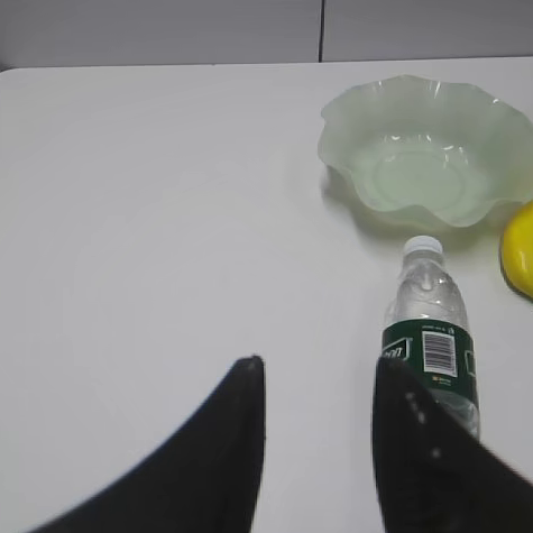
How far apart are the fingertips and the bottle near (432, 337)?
0.244 m.
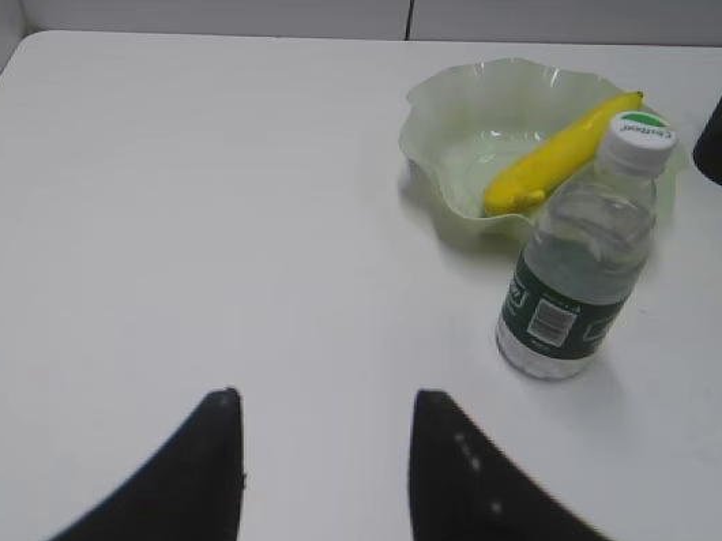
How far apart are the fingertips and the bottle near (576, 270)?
0.266 m.
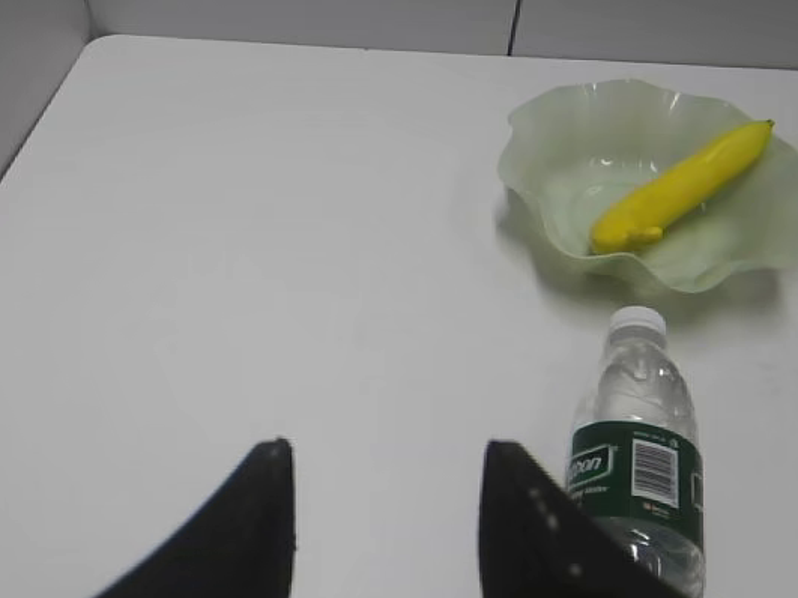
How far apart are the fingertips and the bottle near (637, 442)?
0.254 m.
